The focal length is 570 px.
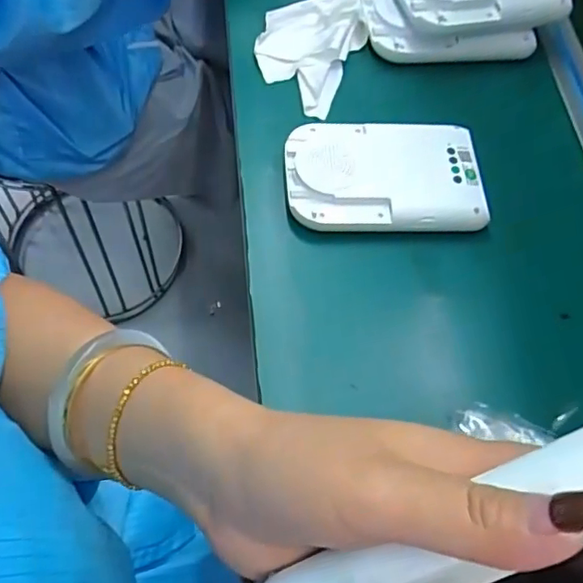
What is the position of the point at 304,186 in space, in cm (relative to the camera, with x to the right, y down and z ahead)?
(0.9, -7.8, 42.9)

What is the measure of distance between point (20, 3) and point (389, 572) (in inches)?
20.17

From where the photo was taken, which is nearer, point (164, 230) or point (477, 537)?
point (477, 537)

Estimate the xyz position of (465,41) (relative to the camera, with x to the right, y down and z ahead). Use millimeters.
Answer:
(154, -221, 506)

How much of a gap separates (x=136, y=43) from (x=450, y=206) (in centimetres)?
49.2

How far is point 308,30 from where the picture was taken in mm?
506

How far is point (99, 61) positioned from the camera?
640mm

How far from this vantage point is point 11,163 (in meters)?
0.679

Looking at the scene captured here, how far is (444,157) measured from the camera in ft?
1.453

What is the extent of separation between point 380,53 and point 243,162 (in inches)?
6.71

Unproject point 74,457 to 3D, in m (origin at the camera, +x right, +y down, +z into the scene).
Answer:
(-0.093, 0.071, 0.247)

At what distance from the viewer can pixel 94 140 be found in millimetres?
699

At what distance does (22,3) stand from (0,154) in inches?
9.27

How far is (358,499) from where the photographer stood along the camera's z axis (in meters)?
0.157

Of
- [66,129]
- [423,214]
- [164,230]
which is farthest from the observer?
[164,230]

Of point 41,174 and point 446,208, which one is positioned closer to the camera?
point 446,208

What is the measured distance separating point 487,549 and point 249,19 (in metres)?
0.505

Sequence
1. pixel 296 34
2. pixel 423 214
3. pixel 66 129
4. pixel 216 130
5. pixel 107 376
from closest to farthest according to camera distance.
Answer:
pixel 107 376 → pixel 423 214 → pixel 296 34 → pixel 66 129 → pixel 216 130

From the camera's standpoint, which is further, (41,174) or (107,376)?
(41,174)

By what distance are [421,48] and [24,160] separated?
46.7 cm

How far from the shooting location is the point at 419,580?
166 mm

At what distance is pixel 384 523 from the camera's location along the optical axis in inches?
6.10

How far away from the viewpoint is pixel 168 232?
135.8 centimetres
